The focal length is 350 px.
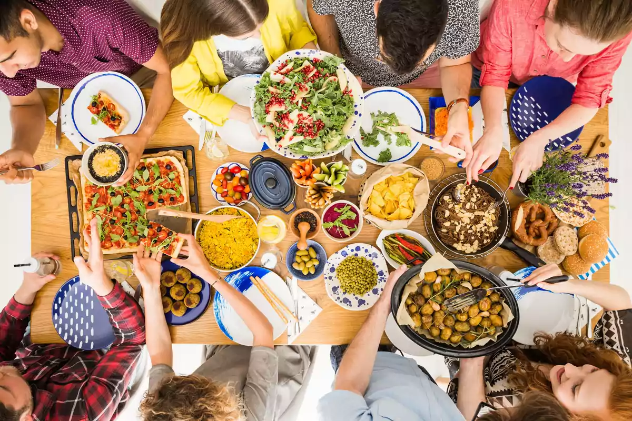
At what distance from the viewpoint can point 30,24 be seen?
1.50 m

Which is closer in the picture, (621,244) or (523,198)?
(523,198)

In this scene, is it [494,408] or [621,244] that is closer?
[494,408]

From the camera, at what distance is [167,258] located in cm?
191

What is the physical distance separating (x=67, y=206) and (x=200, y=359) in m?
1.72

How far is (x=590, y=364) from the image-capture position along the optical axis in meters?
1.64

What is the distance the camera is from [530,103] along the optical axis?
1884mm

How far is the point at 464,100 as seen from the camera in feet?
5.75

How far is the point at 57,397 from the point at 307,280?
145 centimetres

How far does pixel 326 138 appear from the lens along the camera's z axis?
1675mm

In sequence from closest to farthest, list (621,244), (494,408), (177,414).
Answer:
1. (177,414)
2. (494,408)
3. (621,244)

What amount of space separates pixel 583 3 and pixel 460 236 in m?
1.05

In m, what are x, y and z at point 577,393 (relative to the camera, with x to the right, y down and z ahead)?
(1.15, 0.81, 1.54)

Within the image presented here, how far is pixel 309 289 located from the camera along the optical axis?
6.17 feet

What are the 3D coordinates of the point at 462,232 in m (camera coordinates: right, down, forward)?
(0.74, 0.11, 1.76)

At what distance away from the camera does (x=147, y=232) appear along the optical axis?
185 cm

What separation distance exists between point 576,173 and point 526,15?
31.6 inches

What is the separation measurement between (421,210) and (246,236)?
2.95 ft

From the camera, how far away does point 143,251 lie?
6.05ft

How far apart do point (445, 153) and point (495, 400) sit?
4.36 feet

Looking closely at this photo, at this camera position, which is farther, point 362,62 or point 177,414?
point 362,62

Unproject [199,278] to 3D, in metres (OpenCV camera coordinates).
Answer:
(-0.62, 0.36, 1.88)

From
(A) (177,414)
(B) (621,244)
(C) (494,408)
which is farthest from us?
(B) (621,244)
